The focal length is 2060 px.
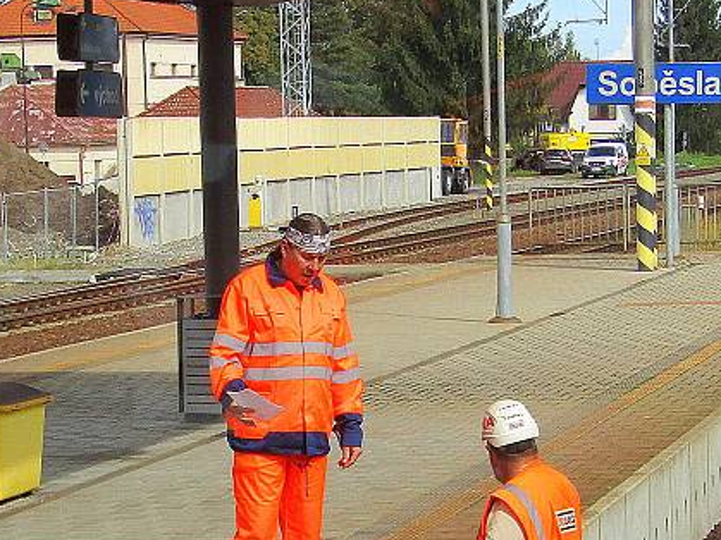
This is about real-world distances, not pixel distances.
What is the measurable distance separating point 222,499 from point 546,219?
3444 centimetres

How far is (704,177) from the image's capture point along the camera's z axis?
65.6m

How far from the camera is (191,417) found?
16.1 m

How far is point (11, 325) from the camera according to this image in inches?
1010

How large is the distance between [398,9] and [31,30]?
2823cm

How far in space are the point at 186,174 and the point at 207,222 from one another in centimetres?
2747

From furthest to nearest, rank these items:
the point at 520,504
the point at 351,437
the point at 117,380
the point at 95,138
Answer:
the point at 95,138, the point at 117,380, the point at 351,437, the point at 520,504

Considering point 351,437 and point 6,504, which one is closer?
point 351,437

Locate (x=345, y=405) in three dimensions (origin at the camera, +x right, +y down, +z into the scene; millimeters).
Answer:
(-59, 513, 7824)

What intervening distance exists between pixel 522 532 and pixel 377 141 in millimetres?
49252

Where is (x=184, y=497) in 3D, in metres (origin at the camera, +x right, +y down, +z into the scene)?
(-1.06, 1.38, 12.50)

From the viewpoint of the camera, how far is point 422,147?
59.7m

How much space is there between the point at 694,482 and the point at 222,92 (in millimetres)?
5579

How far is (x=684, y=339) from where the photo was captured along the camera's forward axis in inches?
830

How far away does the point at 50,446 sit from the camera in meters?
15.2

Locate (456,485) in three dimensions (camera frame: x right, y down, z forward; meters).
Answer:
(0.58, 1.30, 12.41)

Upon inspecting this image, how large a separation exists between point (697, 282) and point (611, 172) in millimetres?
48784

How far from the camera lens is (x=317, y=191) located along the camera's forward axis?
50.9 m

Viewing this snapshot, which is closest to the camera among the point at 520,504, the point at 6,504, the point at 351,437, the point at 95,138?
the point at 520,504

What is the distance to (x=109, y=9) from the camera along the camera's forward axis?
51.6 meters

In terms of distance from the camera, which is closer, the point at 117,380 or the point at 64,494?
the point at 64,494

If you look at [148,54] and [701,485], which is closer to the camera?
[701,485]

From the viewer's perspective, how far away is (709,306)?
991 inches
